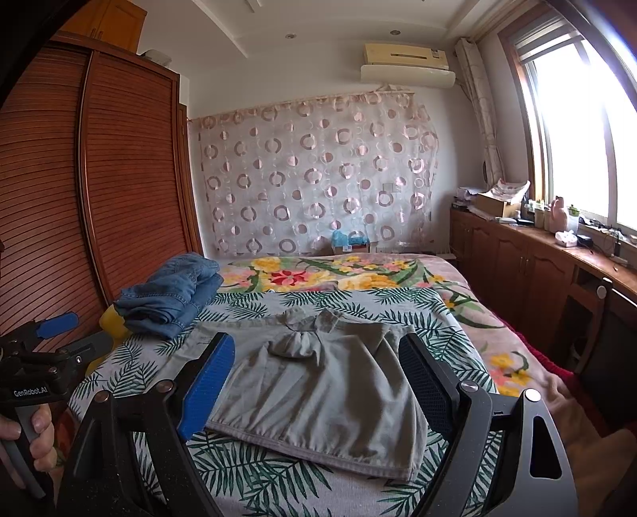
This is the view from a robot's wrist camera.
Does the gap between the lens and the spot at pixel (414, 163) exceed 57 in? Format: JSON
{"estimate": true}
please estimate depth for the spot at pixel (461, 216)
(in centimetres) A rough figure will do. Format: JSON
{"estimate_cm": 172}
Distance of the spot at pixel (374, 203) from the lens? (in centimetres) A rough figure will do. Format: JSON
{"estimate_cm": 200}
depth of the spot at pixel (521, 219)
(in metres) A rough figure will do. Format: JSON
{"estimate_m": 1.16}
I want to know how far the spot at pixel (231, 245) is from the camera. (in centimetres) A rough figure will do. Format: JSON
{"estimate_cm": 229}
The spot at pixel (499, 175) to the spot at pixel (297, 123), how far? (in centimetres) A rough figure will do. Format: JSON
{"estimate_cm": 174}
